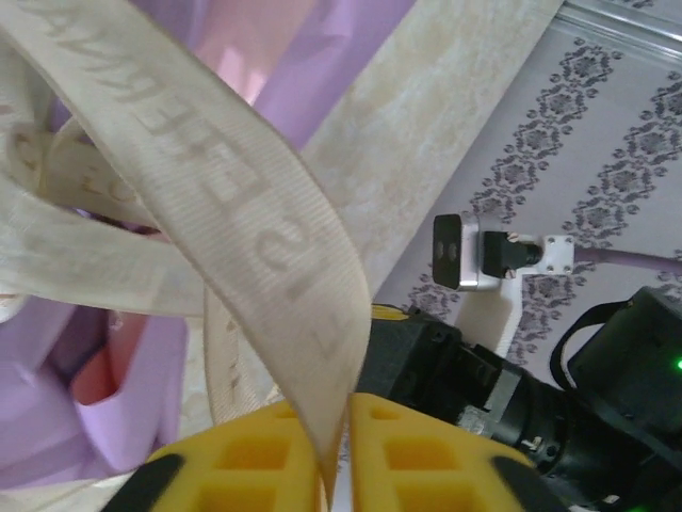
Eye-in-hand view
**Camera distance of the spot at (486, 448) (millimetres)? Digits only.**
67

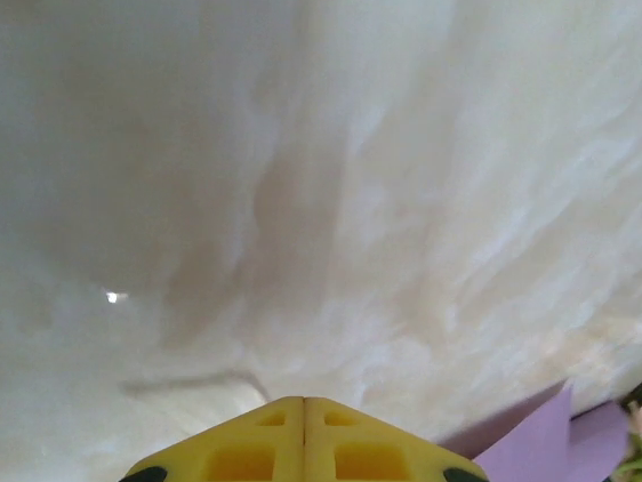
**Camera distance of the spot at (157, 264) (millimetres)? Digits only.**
85

